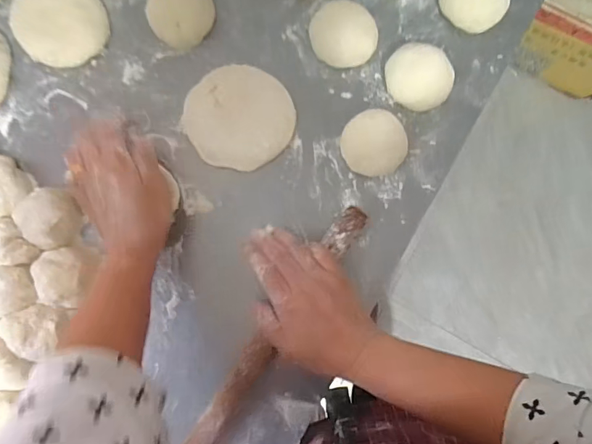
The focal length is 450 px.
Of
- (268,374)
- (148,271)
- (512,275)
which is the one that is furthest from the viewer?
(512,275)

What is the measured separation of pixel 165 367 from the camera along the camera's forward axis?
0.448m

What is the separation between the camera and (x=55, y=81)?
0.473 meters

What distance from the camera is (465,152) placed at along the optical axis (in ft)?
4.088

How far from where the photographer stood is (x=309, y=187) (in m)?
0.464

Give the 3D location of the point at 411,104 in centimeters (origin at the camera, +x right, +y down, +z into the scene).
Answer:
(11.9, -12.0, 46.0)

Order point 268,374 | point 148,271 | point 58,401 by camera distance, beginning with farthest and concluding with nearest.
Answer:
1. point 268,374
2. point 148,271
3. point 58,401

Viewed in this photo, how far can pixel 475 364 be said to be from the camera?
34.8 cm

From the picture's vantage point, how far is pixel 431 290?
4.179 ft

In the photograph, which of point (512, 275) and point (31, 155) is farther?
point (512, 275)

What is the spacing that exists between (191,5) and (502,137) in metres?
1.064

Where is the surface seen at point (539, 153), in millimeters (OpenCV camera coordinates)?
(713, -199, 1290)

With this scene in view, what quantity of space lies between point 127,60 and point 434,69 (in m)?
0.314

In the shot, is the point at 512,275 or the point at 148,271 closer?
the point at 148,271

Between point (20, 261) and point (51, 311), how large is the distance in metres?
0.055

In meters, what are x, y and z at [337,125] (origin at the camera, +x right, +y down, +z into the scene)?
(0.044, -0.102, 0.477)

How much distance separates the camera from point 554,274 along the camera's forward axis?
4.156 feet

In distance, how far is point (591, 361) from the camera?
122.5cm

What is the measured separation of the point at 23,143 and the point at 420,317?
1.088 metres

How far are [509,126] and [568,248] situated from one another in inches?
15.56

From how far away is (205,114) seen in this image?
46.7cm

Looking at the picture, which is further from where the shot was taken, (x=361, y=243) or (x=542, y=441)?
(x=361, y=243)

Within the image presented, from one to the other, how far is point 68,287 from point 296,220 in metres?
0.223
